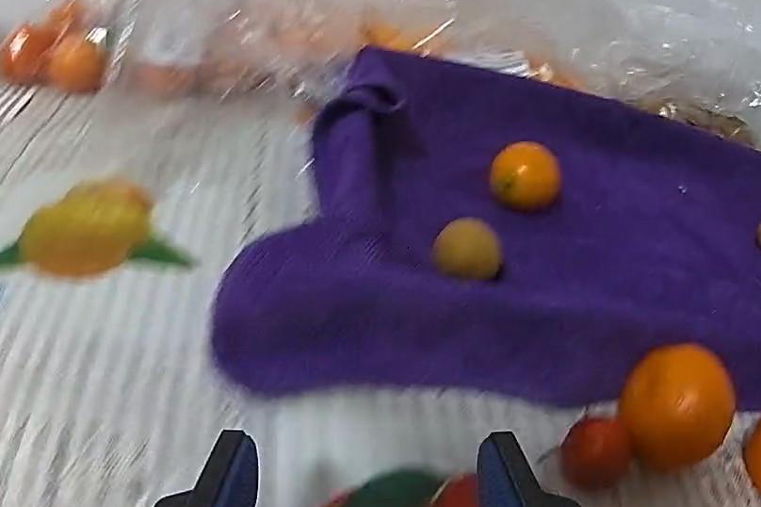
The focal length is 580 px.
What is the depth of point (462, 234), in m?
0.217
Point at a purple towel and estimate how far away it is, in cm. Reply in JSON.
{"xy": [646, 253], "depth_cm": 26.9}
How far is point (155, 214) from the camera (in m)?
0.232
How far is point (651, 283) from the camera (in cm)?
25.2
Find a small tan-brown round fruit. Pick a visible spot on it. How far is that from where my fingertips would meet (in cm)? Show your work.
Where the fingertips would meet: pixel (366, 449), depth: about 13.1 cm
Small tan-brown round fruit: pixel (468, 250), depth: about 21.5 cm
Forward = object depth - fingertip depth = 21.5 - 13.1 = 8.4 cm
Right of the fingertips: about 3.8 cm
Down from the fingertips: about -5.3 cm
Total distance = sqrt(forward^2 + right^2 + down^2) = sqrt(8.4^2 + 3.8^2 + (-5.3)^2) = 10.6 cm
